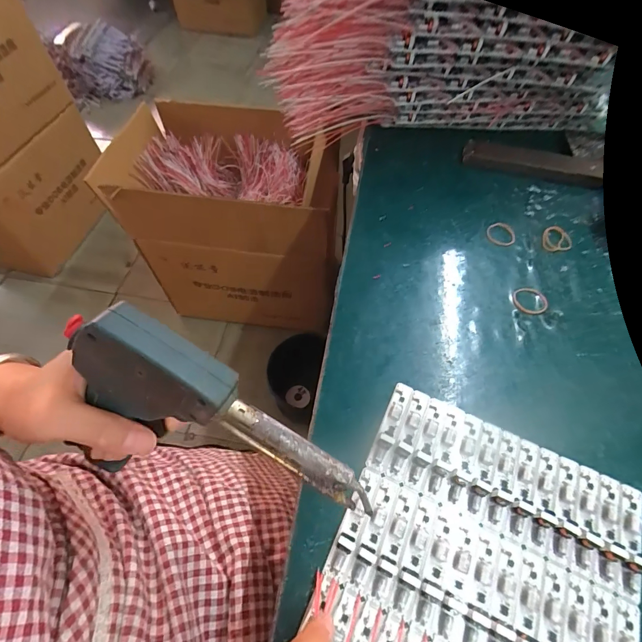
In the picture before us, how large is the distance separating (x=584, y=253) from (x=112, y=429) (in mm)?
459

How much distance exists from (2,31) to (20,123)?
213 mm

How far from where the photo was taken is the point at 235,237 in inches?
31.58

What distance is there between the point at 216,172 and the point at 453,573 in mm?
1043

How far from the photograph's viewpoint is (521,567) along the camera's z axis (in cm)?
24.4

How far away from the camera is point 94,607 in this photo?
246 millimetres

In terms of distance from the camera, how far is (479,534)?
25.4cm

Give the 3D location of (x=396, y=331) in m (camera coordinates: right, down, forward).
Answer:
(0.070, 0.010, 0.334)

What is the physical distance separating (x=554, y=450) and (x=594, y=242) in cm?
24.5

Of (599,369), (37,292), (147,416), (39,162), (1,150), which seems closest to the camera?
(147,416)

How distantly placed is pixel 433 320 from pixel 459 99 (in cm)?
30.8

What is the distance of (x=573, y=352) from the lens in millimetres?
324

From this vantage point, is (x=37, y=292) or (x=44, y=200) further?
(x=37, y=292)

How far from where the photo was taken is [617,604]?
0.768 feet

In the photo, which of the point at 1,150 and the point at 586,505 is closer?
the point at 586,505

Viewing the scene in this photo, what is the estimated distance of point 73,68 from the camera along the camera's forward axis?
185.0 cm

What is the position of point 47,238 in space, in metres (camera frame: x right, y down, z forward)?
(-0.931, -0.279, 1.226)

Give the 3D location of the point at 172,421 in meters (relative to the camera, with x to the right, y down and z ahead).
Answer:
(-0.095, 0.065, 0.232)

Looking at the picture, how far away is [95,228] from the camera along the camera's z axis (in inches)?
52.40

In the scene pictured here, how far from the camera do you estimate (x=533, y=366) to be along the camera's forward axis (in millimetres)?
317

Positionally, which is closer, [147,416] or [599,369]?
[147,416]

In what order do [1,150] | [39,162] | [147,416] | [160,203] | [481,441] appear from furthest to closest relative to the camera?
[39,162]
[1,150]
[160,203]
[481,441]
[147,416]

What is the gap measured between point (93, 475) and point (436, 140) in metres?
0.56
